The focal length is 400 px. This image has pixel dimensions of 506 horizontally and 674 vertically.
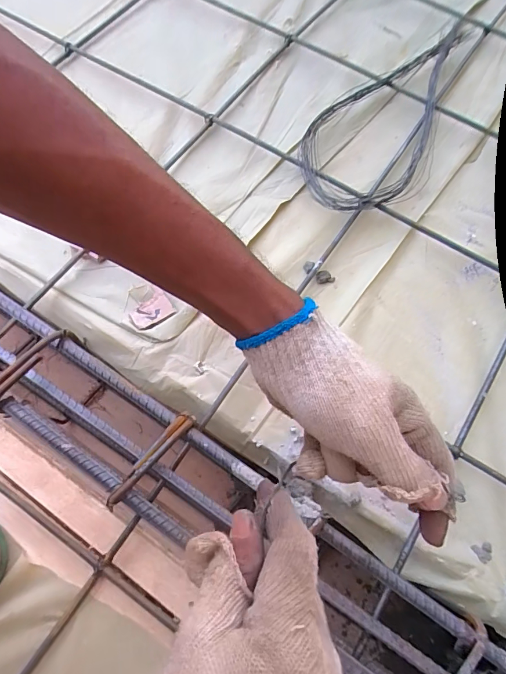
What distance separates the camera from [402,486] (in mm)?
236

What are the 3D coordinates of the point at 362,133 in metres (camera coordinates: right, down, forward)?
(0.149, -0.278, 0.553)

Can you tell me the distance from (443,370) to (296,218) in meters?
0.246

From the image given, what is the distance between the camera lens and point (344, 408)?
228mm

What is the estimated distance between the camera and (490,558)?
0.372 metres

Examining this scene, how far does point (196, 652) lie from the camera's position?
0.191 m

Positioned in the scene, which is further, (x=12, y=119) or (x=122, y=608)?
(x=122, y=608)

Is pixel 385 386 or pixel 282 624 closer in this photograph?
pixel 282 624

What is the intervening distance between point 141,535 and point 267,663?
0.749 ft

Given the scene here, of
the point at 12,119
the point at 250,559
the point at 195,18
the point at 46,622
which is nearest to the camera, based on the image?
the point at 12,119

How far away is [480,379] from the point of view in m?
0.430

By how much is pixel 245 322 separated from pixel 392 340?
0.868ft

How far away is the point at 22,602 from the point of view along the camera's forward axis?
0.346 meters

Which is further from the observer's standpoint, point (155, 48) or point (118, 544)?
point (155, 48)

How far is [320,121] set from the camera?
537mm

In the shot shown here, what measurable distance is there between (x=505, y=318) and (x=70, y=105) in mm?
460

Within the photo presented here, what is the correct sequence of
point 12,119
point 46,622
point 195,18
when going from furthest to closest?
point 195,18 > point 46,622 > point 12,119

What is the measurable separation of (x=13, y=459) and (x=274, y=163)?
454mm

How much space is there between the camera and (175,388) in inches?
17.28

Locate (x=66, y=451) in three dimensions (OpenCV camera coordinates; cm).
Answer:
(-16.4, 10.1, 35.5)

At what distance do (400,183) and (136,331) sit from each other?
14.41 inches

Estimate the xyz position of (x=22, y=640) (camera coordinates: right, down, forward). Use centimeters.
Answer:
(-19.0, 25.1, 33.5)

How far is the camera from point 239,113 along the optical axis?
0.557m
